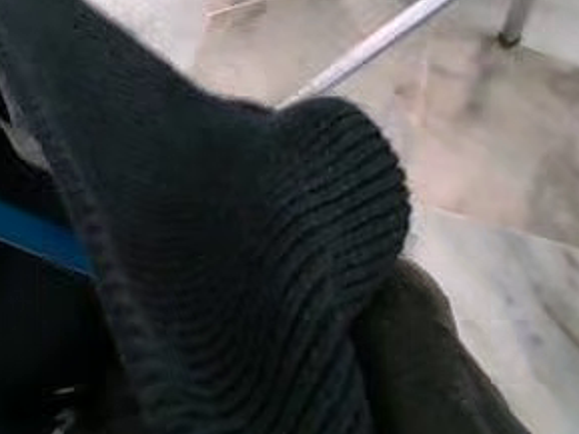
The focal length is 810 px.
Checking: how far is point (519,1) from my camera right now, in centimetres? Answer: 108.1
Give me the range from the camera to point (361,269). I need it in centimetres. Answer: 7.0
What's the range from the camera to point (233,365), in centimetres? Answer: 6.0
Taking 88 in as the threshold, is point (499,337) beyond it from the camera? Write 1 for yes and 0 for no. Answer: 0
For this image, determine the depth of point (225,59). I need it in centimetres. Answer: 99.1
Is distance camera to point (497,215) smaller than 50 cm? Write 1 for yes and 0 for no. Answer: 0
